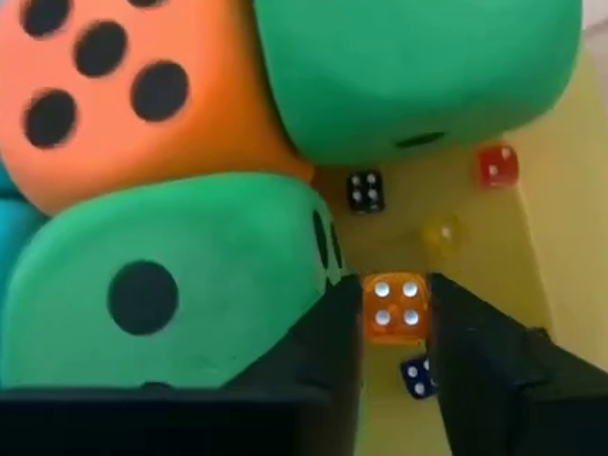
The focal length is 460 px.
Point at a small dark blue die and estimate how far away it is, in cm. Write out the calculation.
Position in the image: (416, 374)
Endpoints: (412, 358), (422, 398)
Size in the image = sqrt((422 - 412)^2 + (398 - 358)^2) = 41 px
Actual size ≈ 1.5 cm
Distance from the camera = focal length * actual size / size in the image = 460 * 1.5 / 41 = 16.8 cm
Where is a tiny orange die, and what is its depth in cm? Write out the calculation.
Position in the image: (394, 304)
Endpoints: (395, 272), (395, 344)
Size in the image = 344 - 272 = 72 px
Actual size ≈ 1.6 cm
Distance from the camera = focal length * actual size / size in the image = 460 * 1.6 / 72 = 10.2 cm
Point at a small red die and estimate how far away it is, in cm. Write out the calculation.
Position in the image: (496, 165)
Endpoints: (476, 166), (517, 166)
Size in the image = 517 - 476 = 41 px
Actual size ≈ 1.6 cm
Distance from the camera = focal length * actual size / size in the image = 460 * 1.6 / 41 = 18.0 cm
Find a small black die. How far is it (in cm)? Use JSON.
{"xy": [367, 191], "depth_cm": 18.7}
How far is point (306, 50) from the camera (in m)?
0.112
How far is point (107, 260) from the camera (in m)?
0.106
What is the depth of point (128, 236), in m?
0.107
